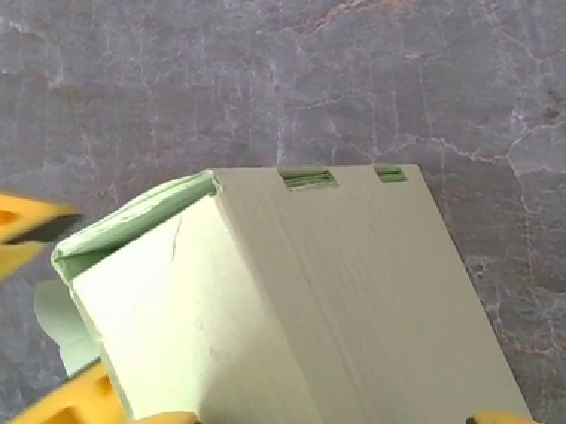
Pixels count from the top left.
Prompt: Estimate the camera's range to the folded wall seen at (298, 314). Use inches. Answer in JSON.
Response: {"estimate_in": 3.5}

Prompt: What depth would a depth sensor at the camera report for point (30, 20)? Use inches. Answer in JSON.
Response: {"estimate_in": 10.3}

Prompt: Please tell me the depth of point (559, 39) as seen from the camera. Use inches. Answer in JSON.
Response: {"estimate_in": 5.8}

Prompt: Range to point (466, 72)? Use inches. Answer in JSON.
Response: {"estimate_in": 6.3}

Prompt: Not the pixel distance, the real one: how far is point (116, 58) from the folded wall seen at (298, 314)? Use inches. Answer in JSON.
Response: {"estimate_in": 7.0}

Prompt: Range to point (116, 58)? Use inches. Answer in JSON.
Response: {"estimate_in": 9.3}

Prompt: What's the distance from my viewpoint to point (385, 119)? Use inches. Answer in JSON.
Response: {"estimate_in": 6.9}

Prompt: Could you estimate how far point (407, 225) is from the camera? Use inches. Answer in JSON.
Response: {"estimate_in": 5.6}

